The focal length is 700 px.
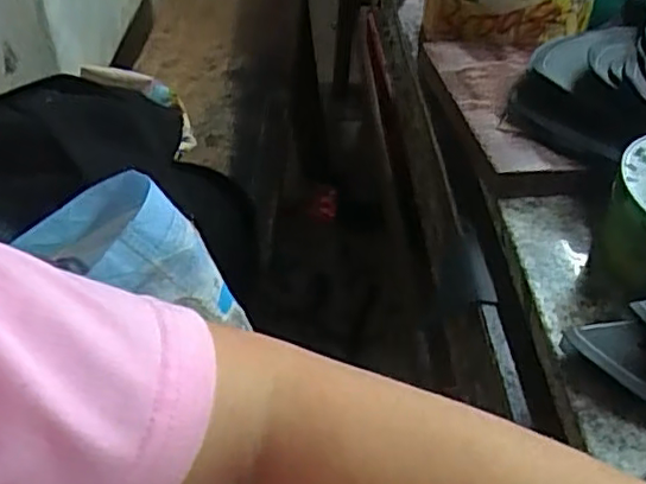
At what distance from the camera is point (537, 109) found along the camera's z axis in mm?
451

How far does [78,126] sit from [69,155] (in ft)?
0.16

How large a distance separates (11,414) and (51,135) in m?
0.47

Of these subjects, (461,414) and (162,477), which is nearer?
(162,477)

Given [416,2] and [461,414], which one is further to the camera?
[416,2]

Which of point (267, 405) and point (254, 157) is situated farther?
point (254, 157)

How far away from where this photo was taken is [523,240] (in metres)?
0.40

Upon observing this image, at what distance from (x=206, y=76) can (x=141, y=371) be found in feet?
2.98

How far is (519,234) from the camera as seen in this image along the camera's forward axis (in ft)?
1.34

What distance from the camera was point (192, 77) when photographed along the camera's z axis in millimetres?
1086

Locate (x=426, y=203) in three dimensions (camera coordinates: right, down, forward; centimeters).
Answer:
(8.3, -3.1, 54.8)

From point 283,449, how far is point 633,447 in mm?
164

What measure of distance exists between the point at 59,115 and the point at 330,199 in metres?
0.98

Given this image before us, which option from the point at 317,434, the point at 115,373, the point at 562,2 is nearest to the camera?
the point at 115,373

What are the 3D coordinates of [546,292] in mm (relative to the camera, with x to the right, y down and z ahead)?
(123, 28, 374)

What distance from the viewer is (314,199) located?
62.60 inches

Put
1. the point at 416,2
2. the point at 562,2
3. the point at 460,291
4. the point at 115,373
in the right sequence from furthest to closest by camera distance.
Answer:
the point at 416,2
the point at 562,2
the point at 460,291
the point at 115,373

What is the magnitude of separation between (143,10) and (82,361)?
6.313ft

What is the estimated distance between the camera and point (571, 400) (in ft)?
1.06

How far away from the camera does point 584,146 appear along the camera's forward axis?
0.42m

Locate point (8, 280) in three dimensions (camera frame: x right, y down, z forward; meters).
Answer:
(-0.092, 0.011, 0.218)

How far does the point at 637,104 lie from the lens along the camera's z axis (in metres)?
0.41

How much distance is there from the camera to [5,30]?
95.0 cm
